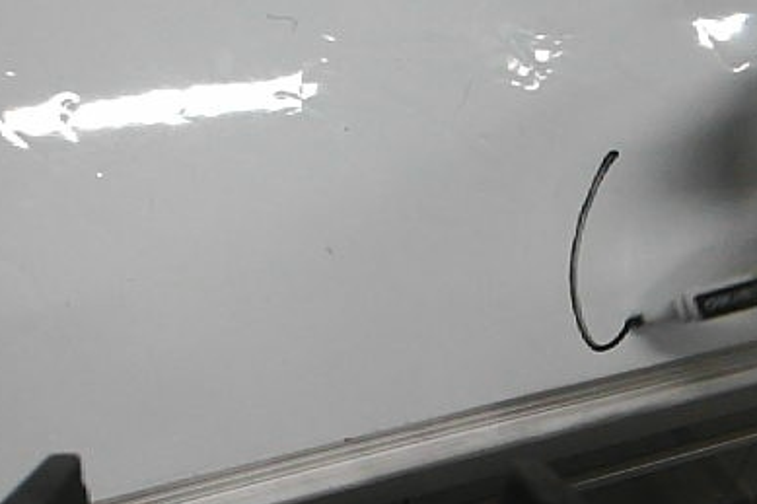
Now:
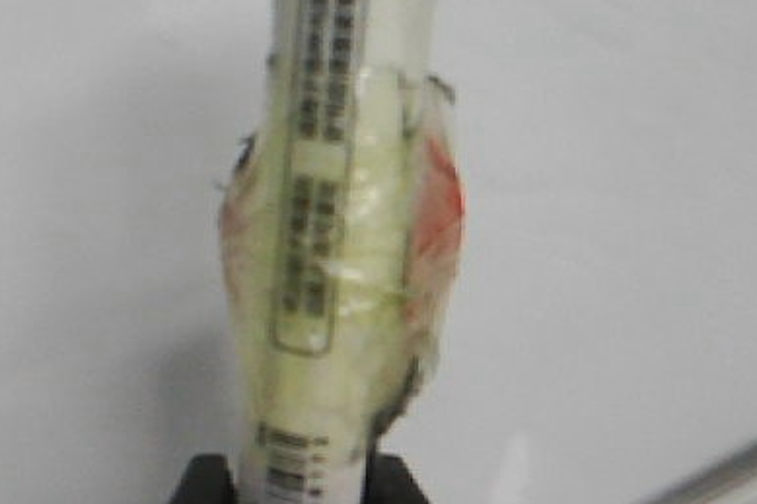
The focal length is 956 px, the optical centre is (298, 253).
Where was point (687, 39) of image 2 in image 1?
[523, 163]
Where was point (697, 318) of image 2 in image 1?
[520, 309]
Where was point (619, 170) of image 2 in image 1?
[484, 218]
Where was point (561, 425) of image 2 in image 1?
[441, 347]
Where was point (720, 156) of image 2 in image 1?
[537, 226]
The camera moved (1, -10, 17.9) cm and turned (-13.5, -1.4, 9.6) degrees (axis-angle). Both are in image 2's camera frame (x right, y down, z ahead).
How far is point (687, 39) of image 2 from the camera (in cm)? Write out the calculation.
Match in image 1: (523, 163)
Lens distortion: small
Without the rotation = (523, 163) rotated by (13.5, 1.4, -9.6) degrees = (522, -116)
Parallax in x = 522 - 687 = -165 px
Pixels from centre = 522 - 298 = 224 px
Depth = (focal length × move right - pixels from centre × move ahead) / parallax = (956 × 1 - 224 × 17.9) / (-165) = (956 - 4009.6) / (-165) = -3053.6 / (-165) = 18.5 cm
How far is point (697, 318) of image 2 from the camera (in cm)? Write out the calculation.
Match in image 1: (520, 309)
Lens distortion: small
Without the rotation = (520, 309) rotated by (13.5, 1.4, -9.6) degrees = (536, 41)
Parallax in y = 41 - 318 = -277 px
Pixels from centre = 41 - 253 = -212 px
Depth = (focal length × move down - pixels from centre × move ahead) / parallax = (956 × (-10) - (-212) × 17.9) / (-277) = (-9560 - (-3794.8)) / (-277) = -5765.2 / (-277) = 20.8 cm
